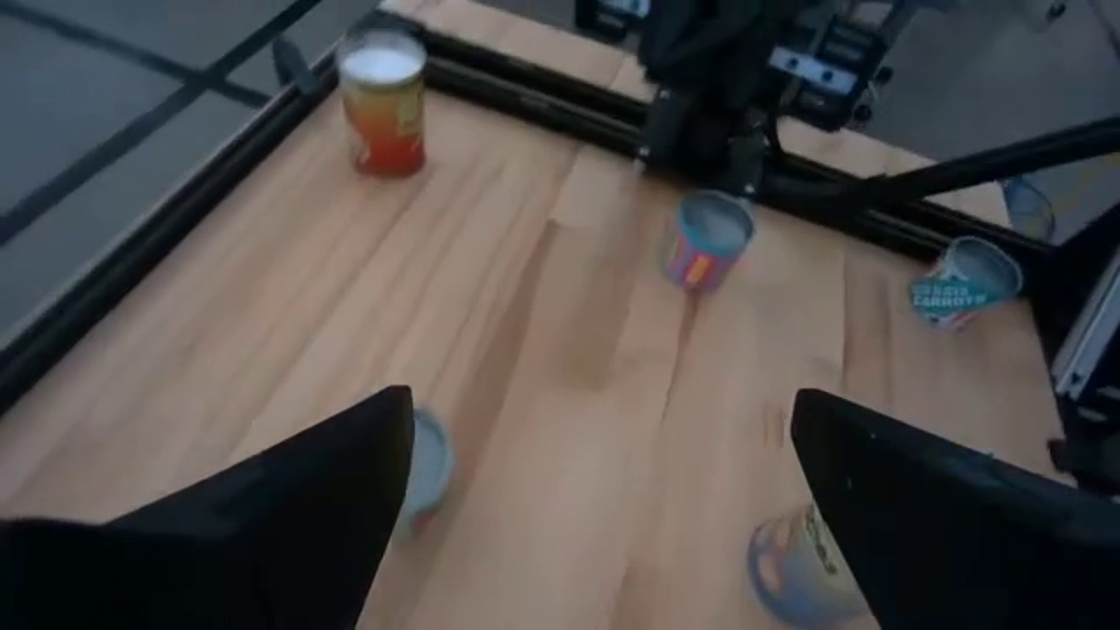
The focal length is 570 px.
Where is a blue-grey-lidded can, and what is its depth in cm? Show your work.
Pixel: (973, 279)
Opposite edges: (933, 322), (1002, 250)
Size in pixels = sqrt((1002 - 933)**2 + (322 - 250)**2) = 100 px
True size ~ 8.8 cm
Depth = focal length * true size / size in pixels = 570 * 8.8 / 100 = 50.2 cm
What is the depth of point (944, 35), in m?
2.78
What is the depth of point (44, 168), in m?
1.49
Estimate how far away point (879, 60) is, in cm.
30.7
